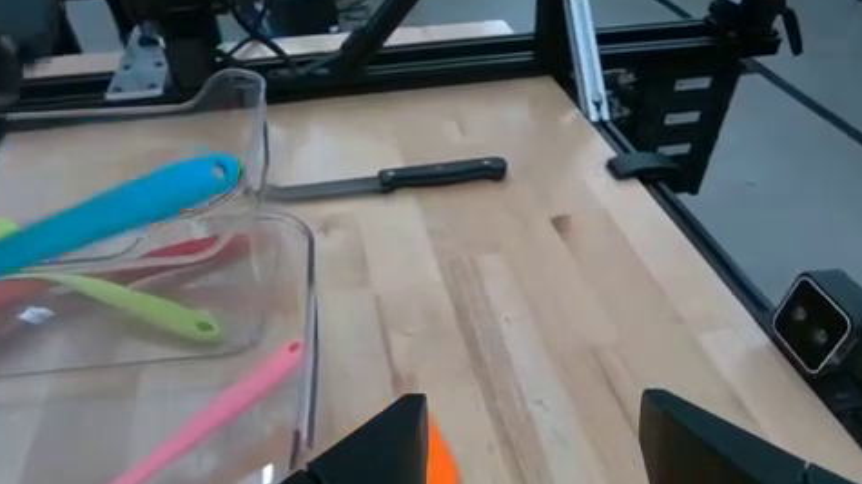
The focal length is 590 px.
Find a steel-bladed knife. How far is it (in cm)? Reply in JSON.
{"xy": [440, 174], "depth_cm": 49.0}
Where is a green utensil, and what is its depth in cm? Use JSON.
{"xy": [162, 312], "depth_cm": 36.0}
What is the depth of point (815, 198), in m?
2.029
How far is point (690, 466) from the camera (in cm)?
8.5
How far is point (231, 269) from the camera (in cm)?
40.7
